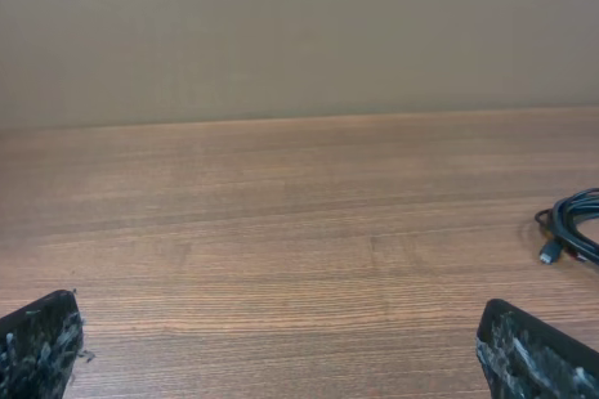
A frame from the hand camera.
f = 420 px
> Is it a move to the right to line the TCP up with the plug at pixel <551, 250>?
Yes.
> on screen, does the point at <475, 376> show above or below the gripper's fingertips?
Below.
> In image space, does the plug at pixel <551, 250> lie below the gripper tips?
No.
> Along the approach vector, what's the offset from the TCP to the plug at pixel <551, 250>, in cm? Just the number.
21.3
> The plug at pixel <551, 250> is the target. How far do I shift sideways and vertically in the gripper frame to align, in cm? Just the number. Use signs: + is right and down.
22.5, 14.3
